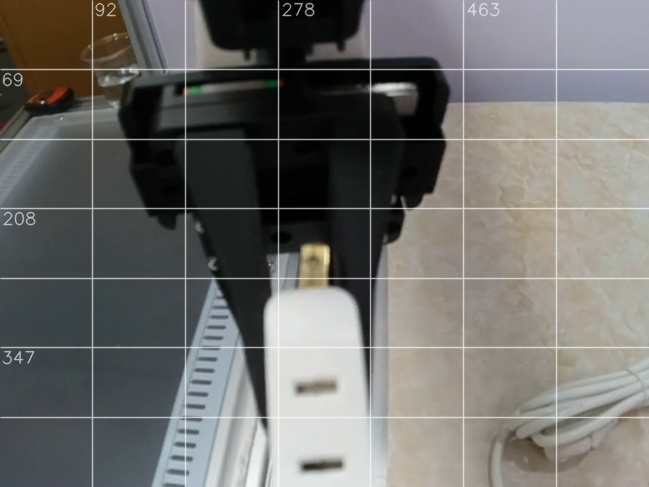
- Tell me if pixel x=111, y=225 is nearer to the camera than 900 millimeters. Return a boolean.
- true
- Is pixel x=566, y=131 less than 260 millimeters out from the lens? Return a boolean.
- false
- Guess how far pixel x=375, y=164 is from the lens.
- 134 millimeters from the camera.
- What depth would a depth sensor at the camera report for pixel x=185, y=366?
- Estimated at 417 millimeters.
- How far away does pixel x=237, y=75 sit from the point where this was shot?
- Maybe 150 millimeters.
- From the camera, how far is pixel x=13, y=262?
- Estimated at 535 millimeters.
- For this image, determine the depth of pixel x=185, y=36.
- The camera is 669 millimeters from pixel x=185, y=36.
